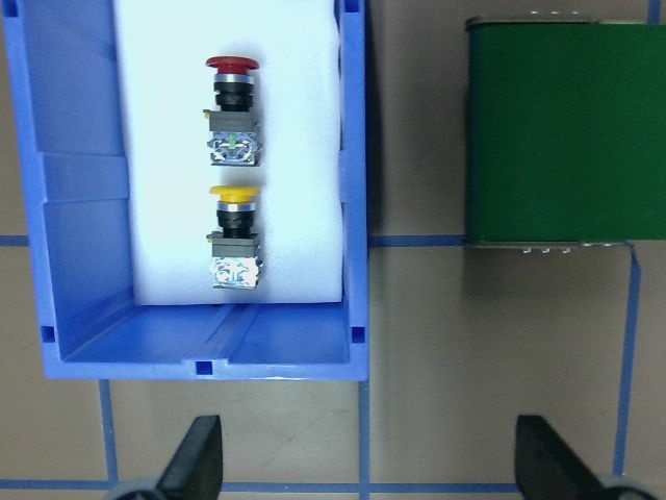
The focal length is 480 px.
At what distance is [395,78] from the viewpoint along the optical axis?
0.391 m

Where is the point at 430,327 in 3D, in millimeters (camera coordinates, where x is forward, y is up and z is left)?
(429, -70, -82)

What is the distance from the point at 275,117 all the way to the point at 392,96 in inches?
3.83

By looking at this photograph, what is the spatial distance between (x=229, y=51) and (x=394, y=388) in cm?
31.8

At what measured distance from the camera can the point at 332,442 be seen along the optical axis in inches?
17.65

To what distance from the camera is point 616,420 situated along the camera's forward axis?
0.445 meters

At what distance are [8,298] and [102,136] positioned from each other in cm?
18.0

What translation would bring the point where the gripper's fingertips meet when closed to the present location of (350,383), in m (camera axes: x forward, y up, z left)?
(0.277, -0.064, 0.000)

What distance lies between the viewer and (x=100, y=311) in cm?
36.7

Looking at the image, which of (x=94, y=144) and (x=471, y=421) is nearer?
(x=94, y=144)

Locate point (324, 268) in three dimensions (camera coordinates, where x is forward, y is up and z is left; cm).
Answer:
(40.3, -1.6, 1.1)

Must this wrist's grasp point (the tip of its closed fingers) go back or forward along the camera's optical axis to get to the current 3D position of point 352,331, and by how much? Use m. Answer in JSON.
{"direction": "forward", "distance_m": 0.163}

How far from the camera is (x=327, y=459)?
45.2cm

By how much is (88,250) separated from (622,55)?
40.0 centimetres

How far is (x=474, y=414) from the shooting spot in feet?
1.455

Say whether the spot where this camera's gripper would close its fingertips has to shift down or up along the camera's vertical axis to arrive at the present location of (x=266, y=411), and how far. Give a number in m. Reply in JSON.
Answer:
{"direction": "down", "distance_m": 0.091}

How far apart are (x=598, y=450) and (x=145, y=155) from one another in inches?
19.07

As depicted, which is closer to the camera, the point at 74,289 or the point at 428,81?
the point at 74,289

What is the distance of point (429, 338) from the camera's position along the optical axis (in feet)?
1.412

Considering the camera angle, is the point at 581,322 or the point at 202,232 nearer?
the point at 202,232

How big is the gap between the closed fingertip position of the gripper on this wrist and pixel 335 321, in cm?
22.2

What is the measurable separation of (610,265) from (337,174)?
25.1 centimetres

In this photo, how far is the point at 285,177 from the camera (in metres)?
0.391

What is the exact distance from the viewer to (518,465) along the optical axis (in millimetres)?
143

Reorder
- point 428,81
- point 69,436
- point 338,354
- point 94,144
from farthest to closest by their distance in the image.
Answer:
point 69,436
point 428,81
point 94,144
point 338,354

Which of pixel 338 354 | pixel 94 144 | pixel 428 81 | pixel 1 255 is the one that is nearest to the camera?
pixel 338 354

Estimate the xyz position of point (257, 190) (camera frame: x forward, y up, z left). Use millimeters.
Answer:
(387, 47, 64)
